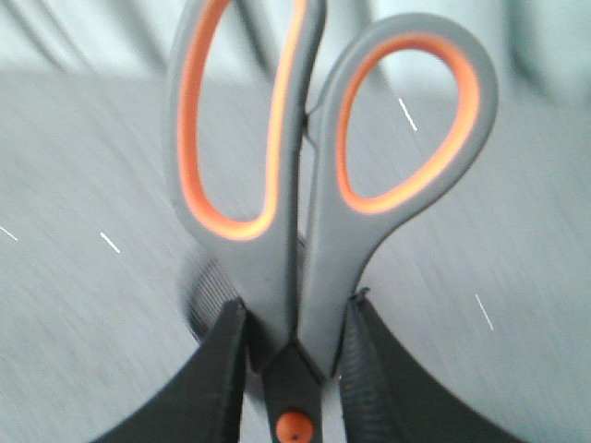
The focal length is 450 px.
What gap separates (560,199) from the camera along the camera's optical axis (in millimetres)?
389

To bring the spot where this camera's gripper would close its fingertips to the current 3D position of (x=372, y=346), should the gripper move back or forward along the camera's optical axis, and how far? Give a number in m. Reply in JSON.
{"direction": "back", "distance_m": 0.031}

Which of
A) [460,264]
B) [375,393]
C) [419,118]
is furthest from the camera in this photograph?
[419,118]

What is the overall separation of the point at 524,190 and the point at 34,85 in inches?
26.40

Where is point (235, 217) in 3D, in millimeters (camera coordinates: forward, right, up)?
(446, -62, -5)

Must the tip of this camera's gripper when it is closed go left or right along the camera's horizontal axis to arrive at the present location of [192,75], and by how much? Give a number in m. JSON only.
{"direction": "left", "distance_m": 0.024}

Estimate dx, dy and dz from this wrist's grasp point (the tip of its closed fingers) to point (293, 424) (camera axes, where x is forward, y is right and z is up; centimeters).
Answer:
(0.3, -0.2, -2.4)

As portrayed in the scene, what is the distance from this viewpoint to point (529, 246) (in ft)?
1.201

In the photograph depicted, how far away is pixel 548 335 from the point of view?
0.319 meters

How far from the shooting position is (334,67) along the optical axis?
99 millimetres

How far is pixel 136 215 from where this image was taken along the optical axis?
472 mm

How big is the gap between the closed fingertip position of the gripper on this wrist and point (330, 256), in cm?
2.7

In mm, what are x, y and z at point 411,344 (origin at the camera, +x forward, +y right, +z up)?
(334, 83, -98)

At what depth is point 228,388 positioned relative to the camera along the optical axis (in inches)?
2.95

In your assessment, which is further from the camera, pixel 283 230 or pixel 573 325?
pixel 573 325

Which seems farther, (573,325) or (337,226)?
(573,325)

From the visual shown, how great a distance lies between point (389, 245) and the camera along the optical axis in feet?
1.285

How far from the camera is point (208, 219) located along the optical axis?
101 millimetres

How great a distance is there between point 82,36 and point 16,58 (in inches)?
6.60

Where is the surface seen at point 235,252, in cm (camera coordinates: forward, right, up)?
(10.3, -1.5, -0.9)

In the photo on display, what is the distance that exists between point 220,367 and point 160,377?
0.301m

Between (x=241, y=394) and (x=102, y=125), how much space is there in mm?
569

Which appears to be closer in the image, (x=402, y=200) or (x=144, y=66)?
(x=402, y=200)

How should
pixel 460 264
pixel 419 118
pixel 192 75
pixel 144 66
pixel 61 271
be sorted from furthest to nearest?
pixel 144 66
pixel 419 118
pixel 61 271
pixel 460 264
pixel 192 75

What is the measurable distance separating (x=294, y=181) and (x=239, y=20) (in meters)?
0.484

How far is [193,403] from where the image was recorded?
0.070m

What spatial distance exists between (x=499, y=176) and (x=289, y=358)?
365mm
